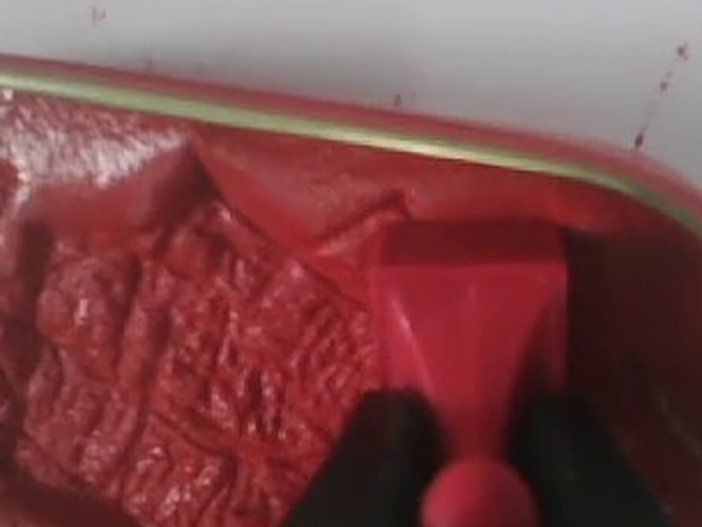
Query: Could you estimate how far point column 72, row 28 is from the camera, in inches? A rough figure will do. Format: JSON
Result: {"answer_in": 7}
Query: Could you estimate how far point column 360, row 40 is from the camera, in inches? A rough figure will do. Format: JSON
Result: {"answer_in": 7}
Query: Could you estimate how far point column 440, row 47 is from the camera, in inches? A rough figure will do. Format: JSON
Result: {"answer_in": 7}
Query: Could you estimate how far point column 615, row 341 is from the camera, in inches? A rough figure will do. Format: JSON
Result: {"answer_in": 6}
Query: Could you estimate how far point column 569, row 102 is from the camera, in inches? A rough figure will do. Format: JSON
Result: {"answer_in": 7}
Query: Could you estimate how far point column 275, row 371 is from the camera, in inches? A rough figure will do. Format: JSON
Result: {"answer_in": 7}
